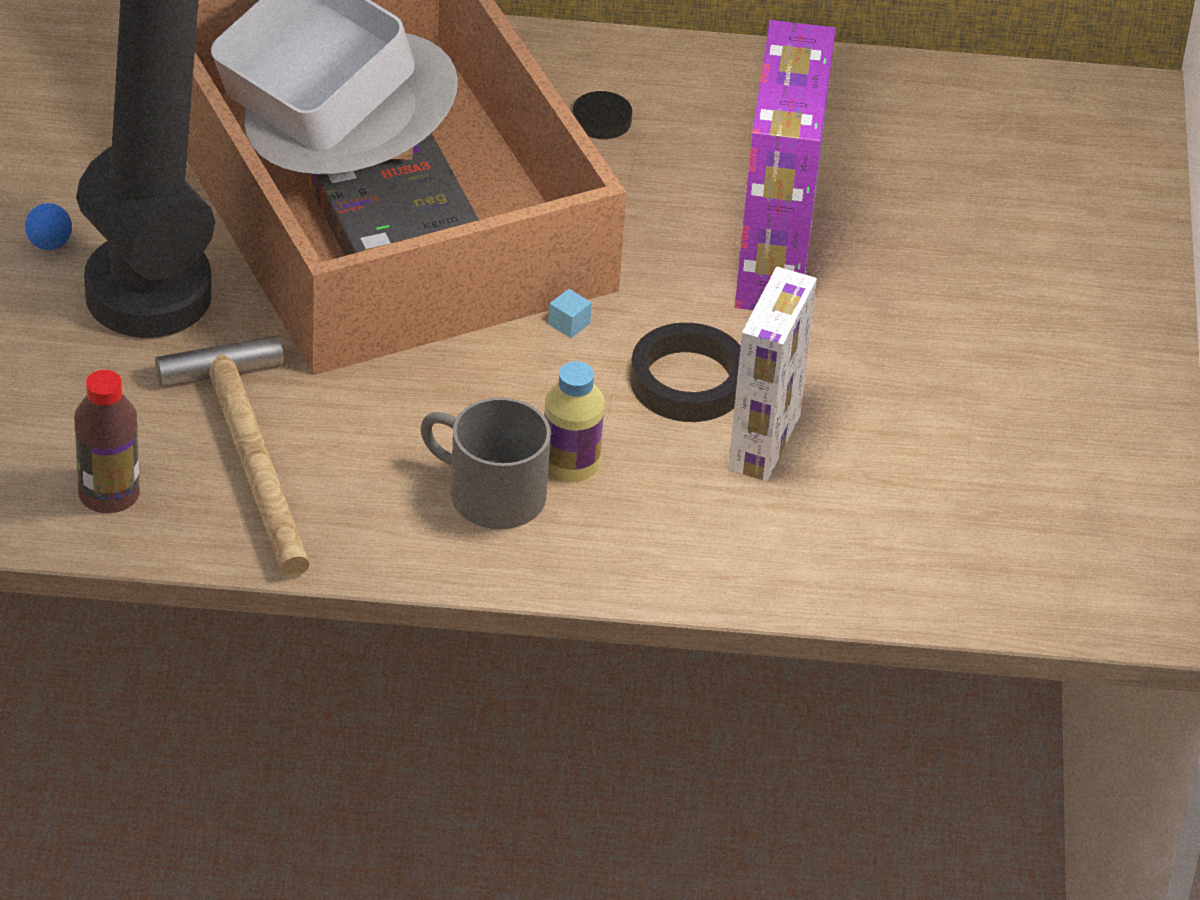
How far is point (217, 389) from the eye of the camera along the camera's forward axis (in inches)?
141.04

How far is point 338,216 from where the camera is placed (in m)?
3.730

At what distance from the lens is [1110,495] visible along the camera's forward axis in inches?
140.61

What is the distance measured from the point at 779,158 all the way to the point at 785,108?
46 mm

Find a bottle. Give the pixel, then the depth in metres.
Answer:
(106, 445), 3.436 metres

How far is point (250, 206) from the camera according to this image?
12.030 ft

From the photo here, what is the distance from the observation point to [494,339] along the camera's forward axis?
12.047 ft

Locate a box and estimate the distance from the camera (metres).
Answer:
(771, 373), 3.472 metres

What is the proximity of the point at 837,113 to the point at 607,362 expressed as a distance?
422mm

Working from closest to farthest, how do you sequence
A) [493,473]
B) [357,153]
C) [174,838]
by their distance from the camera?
[493,473] < [357,153] < [174,838]

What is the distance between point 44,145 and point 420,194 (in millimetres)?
366

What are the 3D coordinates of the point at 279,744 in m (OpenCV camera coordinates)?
(-0.354, 0.325, 4.510)

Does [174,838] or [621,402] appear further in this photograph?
[174,838]

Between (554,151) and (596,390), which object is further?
(554,151)

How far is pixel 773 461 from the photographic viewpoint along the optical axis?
3.561 m

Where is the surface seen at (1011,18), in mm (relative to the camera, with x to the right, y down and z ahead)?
(405, -425, 4023)

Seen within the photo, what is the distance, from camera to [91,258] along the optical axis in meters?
3.669

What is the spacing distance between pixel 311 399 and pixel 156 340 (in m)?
0.157

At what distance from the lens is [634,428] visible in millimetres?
3600
